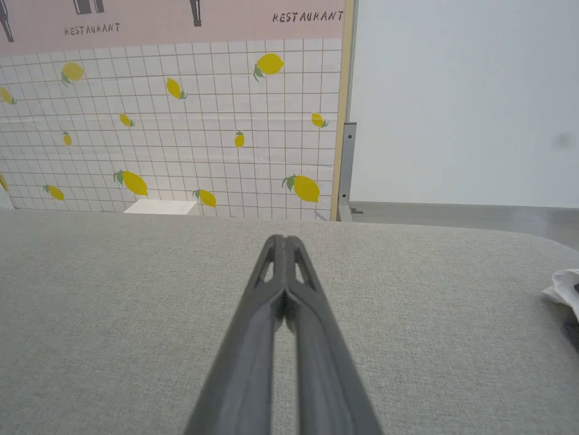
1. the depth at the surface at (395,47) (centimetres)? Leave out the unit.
89.7
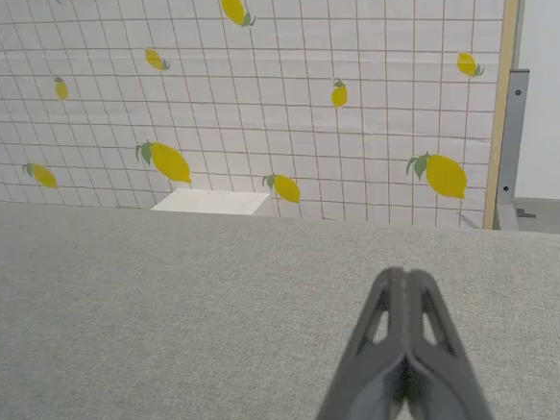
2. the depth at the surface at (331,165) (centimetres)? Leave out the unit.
97.5
